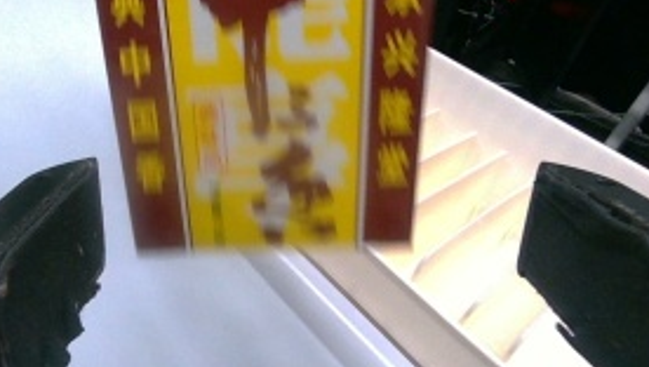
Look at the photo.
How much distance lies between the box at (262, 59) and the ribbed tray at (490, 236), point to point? Best guess: 24.6 centimetres.
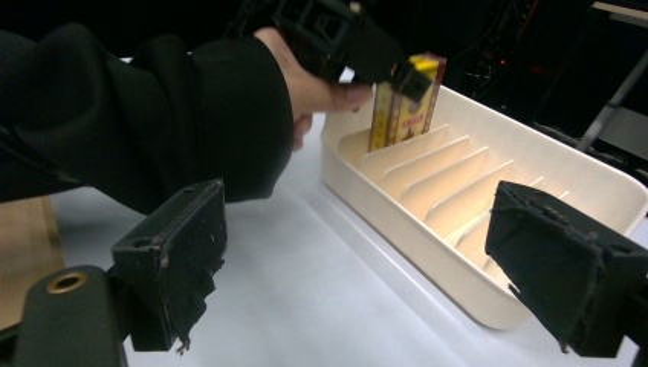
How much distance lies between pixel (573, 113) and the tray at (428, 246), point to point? Best guess: 175.3 centimetres.
